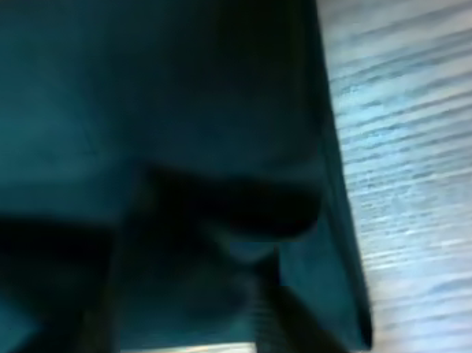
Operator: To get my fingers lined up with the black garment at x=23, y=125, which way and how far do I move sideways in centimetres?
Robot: Should be 4.8 centimetres to the left.
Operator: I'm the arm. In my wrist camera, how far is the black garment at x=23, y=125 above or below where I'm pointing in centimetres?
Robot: Move 1.8 centimetres up.
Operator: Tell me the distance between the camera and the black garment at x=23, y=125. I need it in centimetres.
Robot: 13.4 centimetres or so.
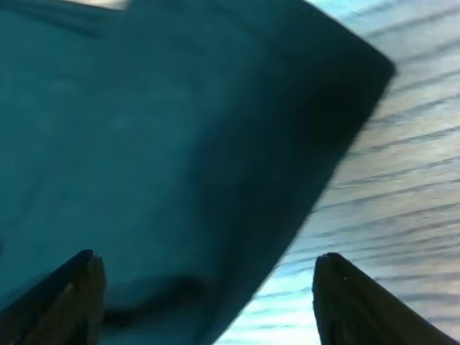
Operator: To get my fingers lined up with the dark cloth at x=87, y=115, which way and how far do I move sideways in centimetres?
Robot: Should be 5.2 centimetres to the left.
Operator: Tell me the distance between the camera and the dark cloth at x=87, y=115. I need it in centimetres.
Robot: 17.4 centimetres or so.
